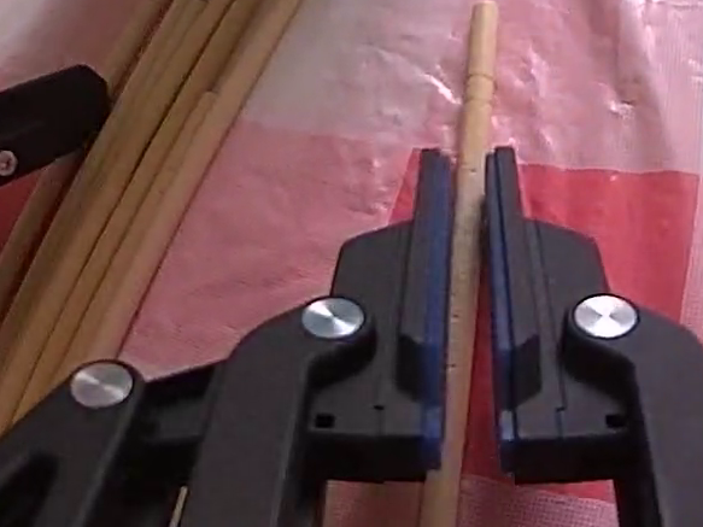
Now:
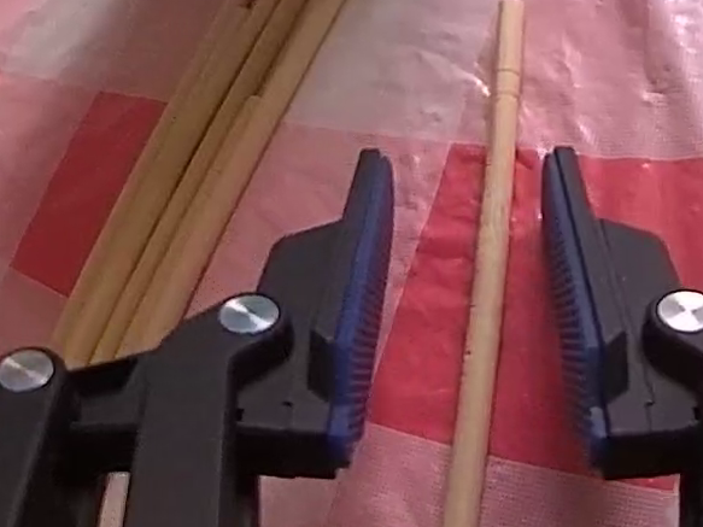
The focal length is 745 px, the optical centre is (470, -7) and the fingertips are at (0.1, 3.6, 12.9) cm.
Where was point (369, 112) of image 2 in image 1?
[327, 113]
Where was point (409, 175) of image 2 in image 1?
[367, 179]
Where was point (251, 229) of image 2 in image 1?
[202, 231]
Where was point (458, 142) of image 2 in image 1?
[420, 147]
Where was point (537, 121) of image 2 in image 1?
[501, 129]
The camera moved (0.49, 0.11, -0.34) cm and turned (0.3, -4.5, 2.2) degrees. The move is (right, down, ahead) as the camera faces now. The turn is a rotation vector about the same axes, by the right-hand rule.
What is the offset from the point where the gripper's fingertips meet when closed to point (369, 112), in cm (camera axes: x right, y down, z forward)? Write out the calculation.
In image 1: (327, 113)
Lens distortion: small
With the camera's turn undone = (327, 113) rotated by (-0.3, 4.5, -2.2) degrees = (391, 120)
Disparity in x = 391 − 369 = 22 px
Pixels from centre = 391 − 470 = -79 px
Depth = (focal length × move right − pixels from centre × move ahead) / disparity = (745 × 0.49 − (-79) × (-0.34)) / 22 = (365.05 − 26.86) / 22 = 338.19 / 22 = 15.4 cm
Right of the camera = (x − centre x) × depth / focal length = (369 − 470) × 15.4 / 745 = -2.1 cm
Down from the camera = (y − centre y) × depth / focal length = (112 − (-7)) × 15.4 / 745 = 2.5 cm
From the fingertips = (right, down, depth) − fingertips = (-2.1, 2.5, 15.4) − (0.1, 3.6, 12.9) = (-2.2, -1.1, 2.5) cm
Between the fingers? no
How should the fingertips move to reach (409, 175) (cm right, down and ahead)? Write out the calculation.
In image 1: (367, 179)
Lens distortion: small
With the camera's turn undone = (367, 179) rotated by (-0.3, 4.5, -2.2) degrees = (433, 184)
Disparity in x = 433 − 409 = 24 px
Pixels from centre = 433 − 470 = -37 px
Depth = (focal length × move right − pixels from centre × move ahead) / disparity = (745 × 0.49 − (-37) × (-0.34)) / 24 = (365.05 − 12.58) / 24 = 352.47 / 24 = 14.7 cm
Right of the camera = (x − centre x) × depth / focal length = (409 − 470) × 14.7 / 745 = -1.2 cm
Down from the camera = (y − centre y) × depth / focal length = (175 − (-7)) × 14.7 / 745 = 3.6 cm
From the fingertips = (right, down, depth) − fingertips = (-1.2, 3.6, 14.7) − (0.1, 3.6, 12.9) = (-1.3, 0.0, 1.8) cm
Between the fingers? no
